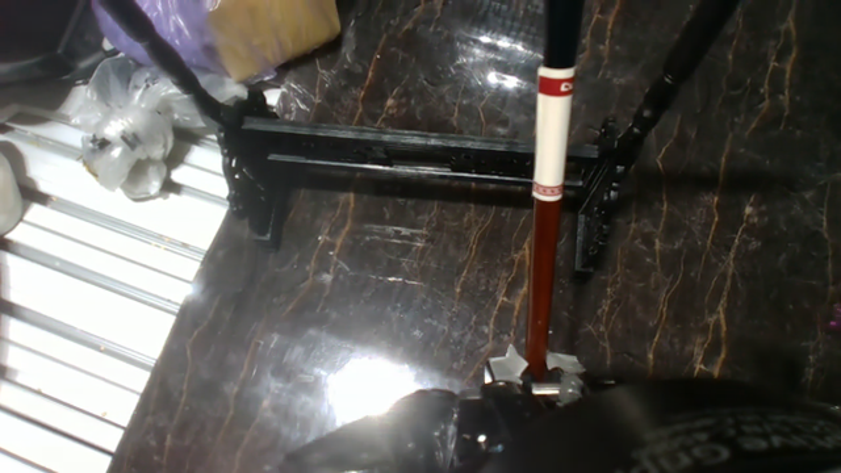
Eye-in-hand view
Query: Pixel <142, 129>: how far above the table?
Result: Its height is 5.4 cm.
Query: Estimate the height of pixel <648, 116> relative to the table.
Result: It's 17.8 cm up.
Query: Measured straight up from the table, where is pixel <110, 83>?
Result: It's 3.9 cm up.
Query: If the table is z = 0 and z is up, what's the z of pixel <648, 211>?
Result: Its height is 0.0 cm.
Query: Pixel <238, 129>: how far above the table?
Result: Its height is 11.9 cm.
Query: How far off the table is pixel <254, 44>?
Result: Its height is 5.3 cm.
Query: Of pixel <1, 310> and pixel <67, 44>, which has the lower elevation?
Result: It's pixel <1, 310>.
